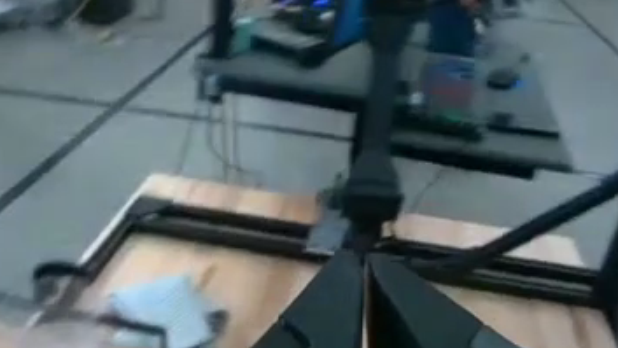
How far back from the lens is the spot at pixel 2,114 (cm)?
314.5 cm
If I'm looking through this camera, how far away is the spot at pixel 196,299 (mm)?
740 mm
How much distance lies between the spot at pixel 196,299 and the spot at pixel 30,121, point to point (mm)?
2789 mm
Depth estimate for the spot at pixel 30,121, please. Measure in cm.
311.7 cm
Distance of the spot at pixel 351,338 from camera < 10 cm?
Yes
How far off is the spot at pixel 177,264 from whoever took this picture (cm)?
85.6 cm
